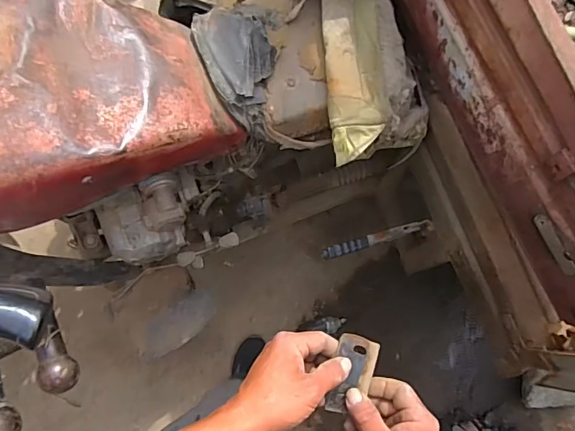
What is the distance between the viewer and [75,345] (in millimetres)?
1351

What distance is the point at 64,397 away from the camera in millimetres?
1302

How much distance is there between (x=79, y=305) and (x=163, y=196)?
68.1 cm

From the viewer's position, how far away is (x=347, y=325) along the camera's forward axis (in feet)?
4.665

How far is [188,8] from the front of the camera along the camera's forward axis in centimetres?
112.9

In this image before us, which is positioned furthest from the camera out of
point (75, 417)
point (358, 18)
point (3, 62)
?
point (75, 417)

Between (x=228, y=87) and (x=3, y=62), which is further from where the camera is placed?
(x=228, y=87)

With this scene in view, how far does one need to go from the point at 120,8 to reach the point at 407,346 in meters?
1.171

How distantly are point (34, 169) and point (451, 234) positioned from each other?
704mm

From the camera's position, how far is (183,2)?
1125mm

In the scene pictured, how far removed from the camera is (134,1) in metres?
1.628

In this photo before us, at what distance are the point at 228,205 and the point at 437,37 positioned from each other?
0.637 metres

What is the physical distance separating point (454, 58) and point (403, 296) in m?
0.889

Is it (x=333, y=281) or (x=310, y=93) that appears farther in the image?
(x=333, y=281)

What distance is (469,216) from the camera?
81.0 cm

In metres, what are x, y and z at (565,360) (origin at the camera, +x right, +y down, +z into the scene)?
(0.414, 0.216, 0.642)

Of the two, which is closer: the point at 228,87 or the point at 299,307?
the point at 228,87

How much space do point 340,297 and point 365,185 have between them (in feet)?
1.433

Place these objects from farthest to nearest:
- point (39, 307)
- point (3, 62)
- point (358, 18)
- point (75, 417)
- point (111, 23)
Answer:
point (75, 417), point (358, 18), point (111, 23), point (3, 62), point (39, 307)

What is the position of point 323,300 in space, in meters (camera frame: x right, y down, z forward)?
(0.120, 0.280, 1.438)

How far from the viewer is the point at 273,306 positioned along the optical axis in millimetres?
1419

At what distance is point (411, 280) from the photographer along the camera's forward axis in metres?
1.417

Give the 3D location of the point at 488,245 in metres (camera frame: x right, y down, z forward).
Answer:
(0.359, 0.057, 0.797)
